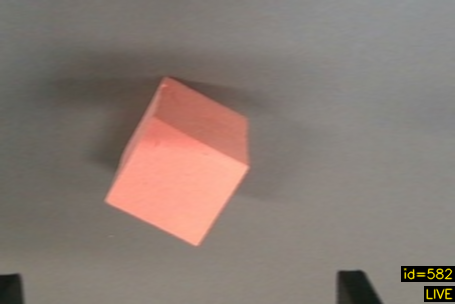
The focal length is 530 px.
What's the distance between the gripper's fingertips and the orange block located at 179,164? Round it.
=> Around 5 in, I'd say.
